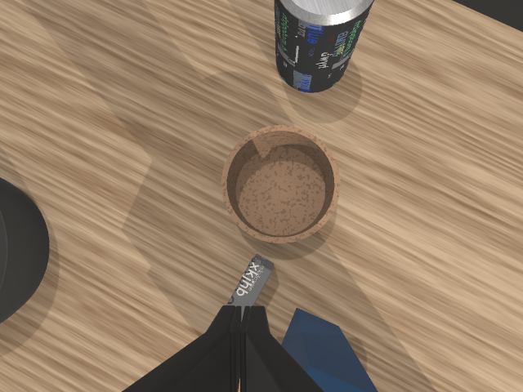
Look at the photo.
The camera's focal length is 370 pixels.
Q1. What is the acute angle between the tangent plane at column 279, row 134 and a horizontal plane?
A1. 89 deg

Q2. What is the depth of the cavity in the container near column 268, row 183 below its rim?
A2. 5.4 cm

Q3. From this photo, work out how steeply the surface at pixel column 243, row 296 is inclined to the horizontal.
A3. 0 deg

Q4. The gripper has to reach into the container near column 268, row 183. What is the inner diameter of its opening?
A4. 8.1 cm

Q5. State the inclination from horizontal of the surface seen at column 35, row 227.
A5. 78 deg

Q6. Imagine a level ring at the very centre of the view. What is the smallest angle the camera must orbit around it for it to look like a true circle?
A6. 6 deg

